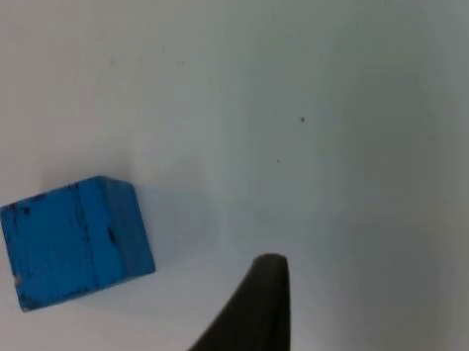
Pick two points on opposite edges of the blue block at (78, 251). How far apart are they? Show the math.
Physical span ≈ 4.9 cm
Edges: (60, 189), (90, 291)
Span in pixels = √((90 - 60)² + (291 - 189)²) = 106 px
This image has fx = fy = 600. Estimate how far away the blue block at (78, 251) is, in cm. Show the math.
Distance from the camera = focal length · physical span / span in pixels = 600 · 4.9 / 106 = 27.7 cm
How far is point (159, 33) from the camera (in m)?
0.345
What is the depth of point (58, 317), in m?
0.316
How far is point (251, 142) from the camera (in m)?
0.333
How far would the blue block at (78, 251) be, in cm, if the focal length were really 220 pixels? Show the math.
Distance from the camera = focal length · physical span / span in pixels = 220 · 4.9 / 106 = 10.2 cm
